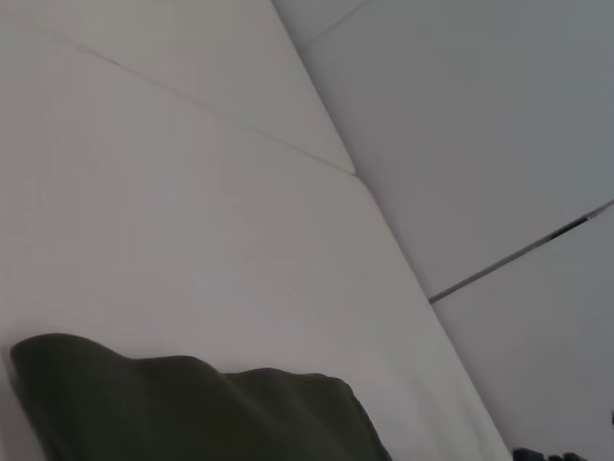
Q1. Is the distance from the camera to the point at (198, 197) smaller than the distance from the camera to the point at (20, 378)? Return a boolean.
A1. false

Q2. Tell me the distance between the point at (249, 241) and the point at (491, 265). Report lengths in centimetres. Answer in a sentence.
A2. The point at (249, 241) and the point at (491, 265) sit about 38.0 cm from each other.

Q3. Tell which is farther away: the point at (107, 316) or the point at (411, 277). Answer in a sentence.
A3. From the camera's viewpoint, the farther of the point at (107, 316) and the point at (411, 277) is the point at (411, 277).

